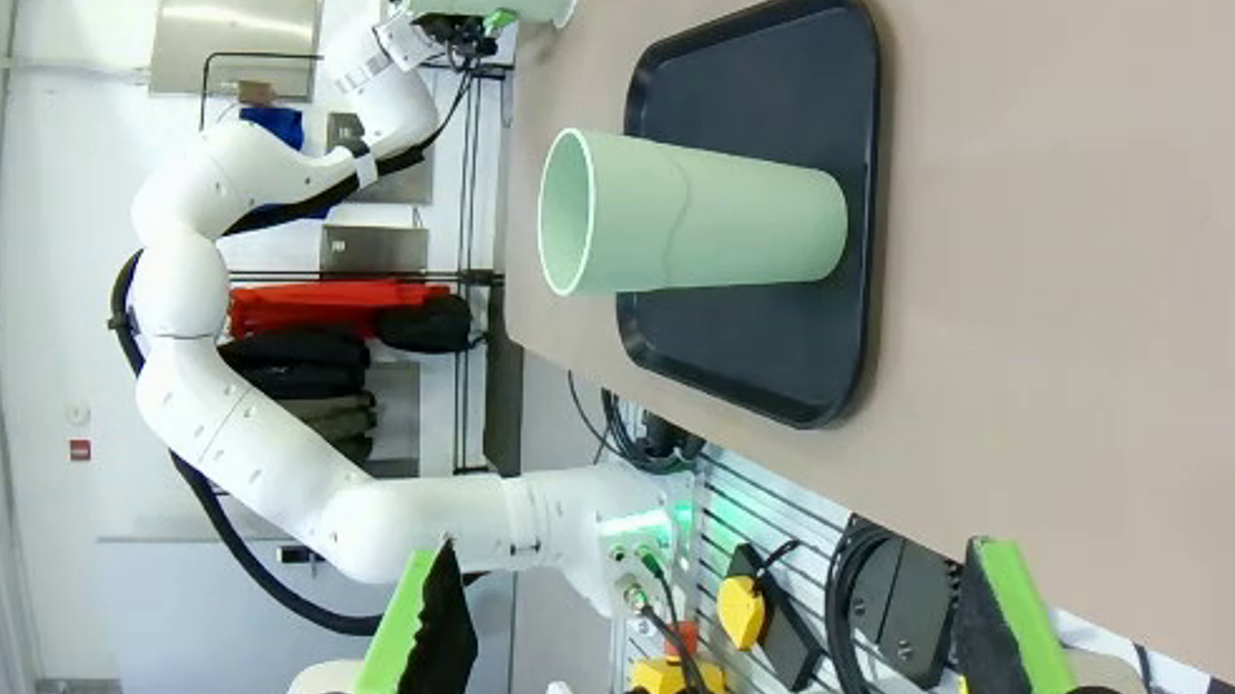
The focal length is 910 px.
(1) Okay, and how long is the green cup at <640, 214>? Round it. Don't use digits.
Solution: Seventeen centimetres
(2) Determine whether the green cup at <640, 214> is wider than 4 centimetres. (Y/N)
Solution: Y
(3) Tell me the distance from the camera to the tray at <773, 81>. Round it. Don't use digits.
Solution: Fifty-eight centimetres
